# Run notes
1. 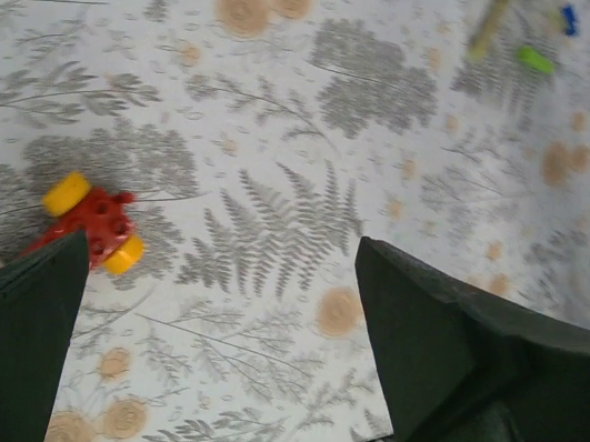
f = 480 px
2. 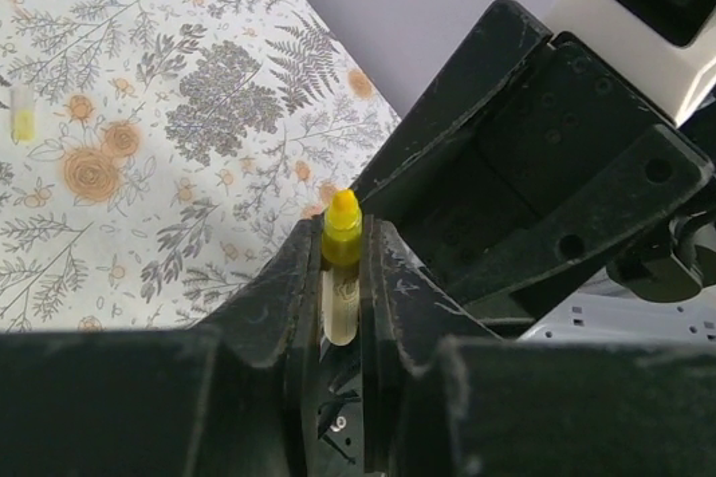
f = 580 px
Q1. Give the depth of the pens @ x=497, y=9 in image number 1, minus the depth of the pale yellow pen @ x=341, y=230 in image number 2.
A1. 29.8 cm

